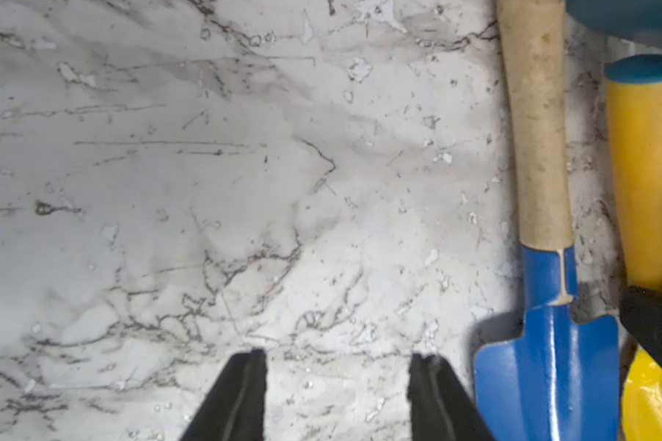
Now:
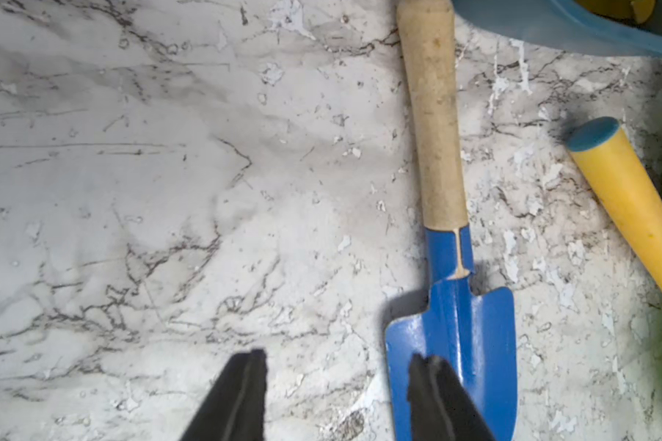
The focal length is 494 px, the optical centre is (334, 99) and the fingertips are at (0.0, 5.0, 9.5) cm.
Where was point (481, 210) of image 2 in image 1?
[581, 226]
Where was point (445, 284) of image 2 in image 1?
[543, 309]
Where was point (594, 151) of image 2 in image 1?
out of view
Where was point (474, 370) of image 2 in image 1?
[571, 405]
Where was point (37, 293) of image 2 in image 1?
[112, 300]
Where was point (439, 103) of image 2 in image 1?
[546, 107]
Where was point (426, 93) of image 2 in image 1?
[531, 95]
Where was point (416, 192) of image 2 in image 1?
[512, 204]
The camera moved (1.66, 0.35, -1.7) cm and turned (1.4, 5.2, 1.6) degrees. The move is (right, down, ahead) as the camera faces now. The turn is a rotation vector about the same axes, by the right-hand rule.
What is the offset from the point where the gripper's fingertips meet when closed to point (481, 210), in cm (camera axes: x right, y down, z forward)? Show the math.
Match in image 1: (581, 226)
Lens distortion: small
With the camera's turn undone = (581, 226) rotated by (-1.4, -5.2, -1.6) degrees = (532, 227)
Shift in x = 532 - 481 = 51 px
Pixels from centre = 532 - 334 = 198 px
Depth = (focal length * move right - pixels from centre * move ahead) / shift = (494 * 1.66 - 198 * (-1.7)) / 51 = (820.04 - (-336.6)) / 51 = 1156.64 / 51 = 22.7 cm
Right of the camera ≈ 6.7 cm
Down from the camera ≈ 4.8 cm
Offset = (right, down, depth) - fingertips = (6.7, 4.8, 22.7) - (0.0, 5.0, 9.5) = (6.7, -0.2, 13.2) cm
If I closed now, would that point be between the fingertips? no
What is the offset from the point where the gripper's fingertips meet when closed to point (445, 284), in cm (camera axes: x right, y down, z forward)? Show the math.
Match in image 1: (543, 309)
Lens distortion: small
With the camera's turn undone = (543, 309) rotated by (-1.4, -5.2, -1.6) degrees = (500, 311)
Shift in x = 500 - 445 = 55 px
Pixels from centre = 500 - 334 = 166 px
Depth = (focal length * move right - pixels from centre * move ahead) / shift = (494 * 1.66 - 166 * (-1.7)) / 55 = (820.04 - (-282.2)) / 55 = 1102.24 / 55 = 20.0 cm
Right of the camera ≈ 4.5 cm
Down from the camera ≈ 7.0 cm
Offset = (right, down, depth) - fingertips = (4.5, 7.0, 20.0) - (0.0, 5.0, 9.5) = (4.5, 2.0, 10.5) cm
If I closed now, would that point be between the fingertips? no
